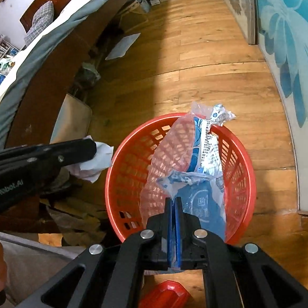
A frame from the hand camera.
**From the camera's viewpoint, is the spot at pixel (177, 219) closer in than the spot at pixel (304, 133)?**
Yes

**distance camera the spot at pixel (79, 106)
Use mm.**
724 mm

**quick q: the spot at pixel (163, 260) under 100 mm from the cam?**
Yes

